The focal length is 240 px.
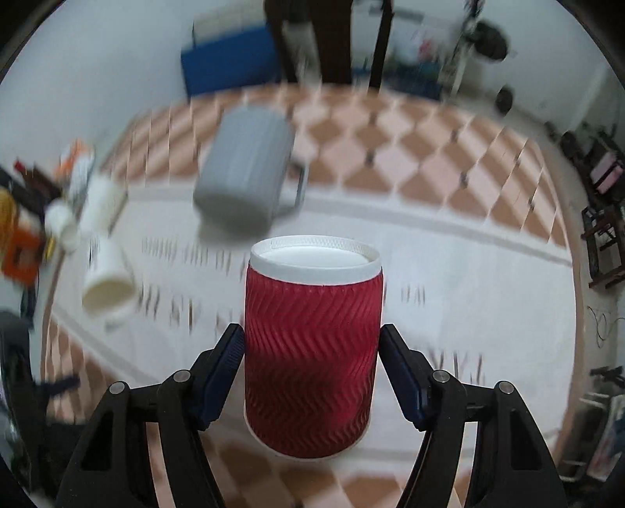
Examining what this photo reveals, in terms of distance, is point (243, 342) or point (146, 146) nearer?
point (243, 342)

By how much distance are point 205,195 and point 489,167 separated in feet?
1.159

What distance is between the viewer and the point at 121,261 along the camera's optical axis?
21.6cm

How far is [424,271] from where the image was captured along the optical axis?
21.1 centimetres

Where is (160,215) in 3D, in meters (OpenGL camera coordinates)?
(-0.198, 0.063, -0.269)

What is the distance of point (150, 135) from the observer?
35.3 cm

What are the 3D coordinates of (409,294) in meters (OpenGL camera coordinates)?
(0.090, -0.028, -0.205)

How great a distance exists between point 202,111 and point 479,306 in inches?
20.14

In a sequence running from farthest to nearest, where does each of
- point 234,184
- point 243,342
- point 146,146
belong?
point 146,146, point 234,184, point 243,342

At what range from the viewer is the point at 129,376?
200mm

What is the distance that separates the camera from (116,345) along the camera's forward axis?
214 millimetres

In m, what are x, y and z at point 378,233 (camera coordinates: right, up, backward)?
(0.066, 0.030, -0.228)

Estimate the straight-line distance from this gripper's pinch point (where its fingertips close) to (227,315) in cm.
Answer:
11.9

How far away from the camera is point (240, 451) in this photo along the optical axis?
170 millimetres

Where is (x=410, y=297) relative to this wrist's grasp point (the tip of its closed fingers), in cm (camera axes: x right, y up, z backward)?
(9.0, 0.5, -7.5)

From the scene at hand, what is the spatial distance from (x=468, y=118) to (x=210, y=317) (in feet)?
1.540

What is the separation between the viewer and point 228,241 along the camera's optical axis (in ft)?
0.794

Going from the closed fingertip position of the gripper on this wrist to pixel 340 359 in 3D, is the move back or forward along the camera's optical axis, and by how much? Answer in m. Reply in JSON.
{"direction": "back", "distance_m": 0.041}

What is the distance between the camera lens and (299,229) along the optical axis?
0.238 meters

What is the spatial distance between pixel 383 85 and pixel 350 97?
1.439 meters

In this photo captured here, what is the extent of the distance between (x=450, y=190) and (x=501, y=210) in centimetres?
7.7

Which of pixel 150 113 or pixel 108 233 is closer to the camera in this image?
pixel 108 233

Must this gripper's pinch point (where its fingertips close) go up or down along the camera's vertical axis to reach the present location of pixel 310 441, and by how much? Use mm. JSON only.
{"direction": "down", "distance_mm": 45}

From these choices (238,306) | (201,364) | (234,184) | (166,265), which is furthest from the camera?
(166,265)

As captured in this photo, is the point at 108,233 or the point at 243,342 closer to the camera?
the point at 243,342

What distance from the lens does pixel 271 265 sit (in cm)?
8.9

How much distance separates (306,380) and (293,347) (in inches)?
0.59
